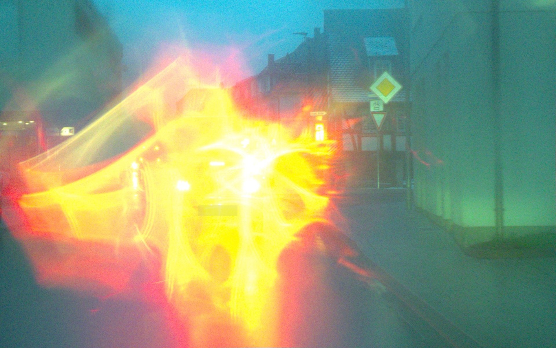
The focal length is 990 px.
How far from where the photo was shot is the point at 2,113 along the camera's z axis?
176 ft

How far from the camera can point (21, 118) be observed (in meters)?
53.8

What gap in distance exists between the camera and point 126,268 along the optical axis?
1265 cm

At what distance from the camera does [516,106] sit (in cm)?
1390

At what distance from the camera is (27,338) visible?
800 cm

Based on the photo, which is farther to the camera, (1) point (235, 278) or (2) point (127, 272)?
(1) point (235, 278)

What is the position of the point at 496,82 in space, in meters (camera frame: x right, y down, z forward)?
(3.08, -1.22, 13.91)

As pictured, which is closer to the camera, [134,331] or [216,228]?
[134,331]

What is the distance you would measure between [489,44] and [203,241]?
637cm

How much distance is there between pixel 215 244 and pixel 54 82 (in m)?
38.3

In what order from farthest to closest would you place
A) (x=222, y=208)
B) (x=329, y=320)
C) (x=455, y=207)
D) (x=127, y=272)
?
(x=222, y=208) → (x=455, y=207) → (x=127, y=272) → (x=329, y=320)

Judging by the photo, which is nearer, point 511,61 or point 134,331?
point 134,331

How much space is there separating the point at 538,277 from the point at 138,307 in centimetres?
646

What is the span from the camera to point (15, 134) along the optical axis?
53.0 metres

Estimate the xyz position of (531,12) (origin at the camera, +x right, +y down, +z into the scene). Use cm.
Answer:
(357, -219, 1385)

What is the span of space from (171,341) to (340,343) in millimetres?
1359

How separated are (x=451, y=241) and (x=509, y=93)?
8.37 ft

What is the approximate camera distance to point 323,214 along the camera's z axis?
79.6ft

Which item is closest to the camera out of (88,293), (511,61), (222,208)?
(88,293)

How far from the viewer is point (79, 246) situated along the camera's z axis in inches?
2137

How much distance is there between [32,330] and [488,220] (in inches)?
294

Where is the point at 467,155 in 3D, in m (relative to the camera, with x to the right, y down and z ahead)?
(2.71, -0.21, 14.04)

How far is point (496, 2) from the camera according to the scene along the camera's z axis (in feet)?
45.5
